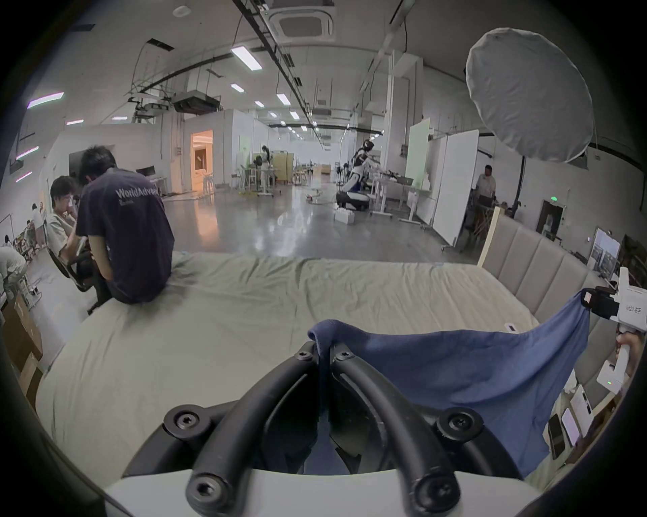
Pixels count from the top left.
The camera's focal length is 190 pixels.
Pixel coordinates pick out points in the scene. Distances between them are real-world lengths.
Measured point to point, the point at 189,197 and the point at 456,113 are 9.46 metres apart.
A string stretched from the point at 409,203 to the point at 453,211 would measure 2.08 metres.
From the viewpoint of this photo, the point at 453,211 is 2.43 metres away.
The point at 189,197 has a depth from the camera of 4.74 metres.
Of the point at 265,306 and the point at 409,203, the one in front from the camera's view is the point at 265,306.
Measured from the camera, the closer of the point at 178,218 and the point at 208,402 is the point at 208,402.
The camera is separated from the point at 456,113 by 4.43 metres.
